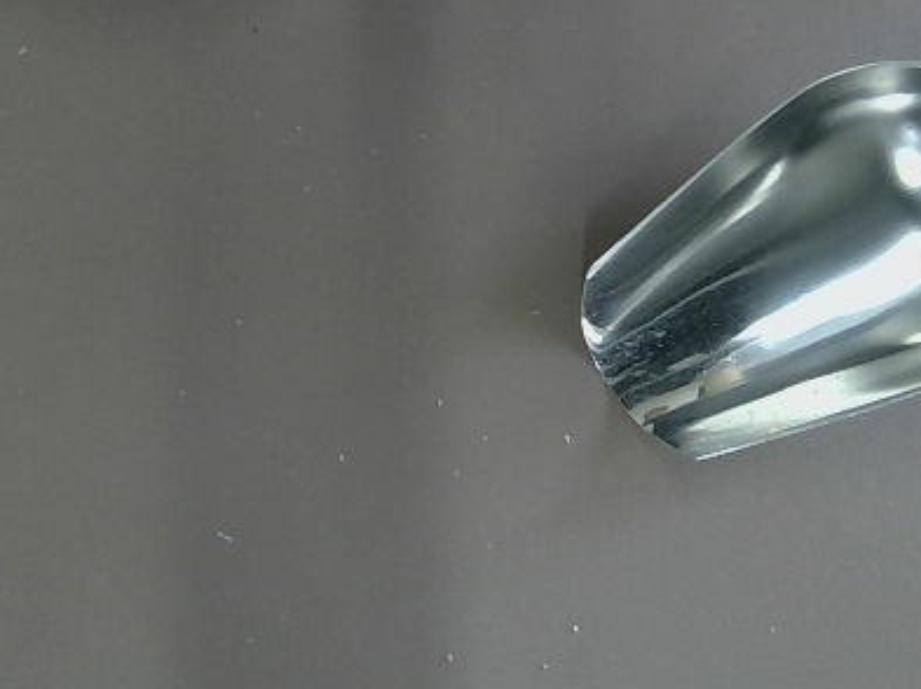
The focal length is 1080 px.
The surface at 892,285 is thirty-one millimetres above the tabletop.
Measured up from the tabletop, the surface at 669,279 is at twenty-two millimetres.
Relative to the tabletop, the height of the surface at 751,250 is twenty-nine millimetres.
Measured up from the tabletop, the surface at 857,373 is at twenty-eight millimetres.
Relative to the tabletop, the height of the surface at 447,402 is zero millimetres.
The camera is three hundred sixty-two millimetres above the tabletop.
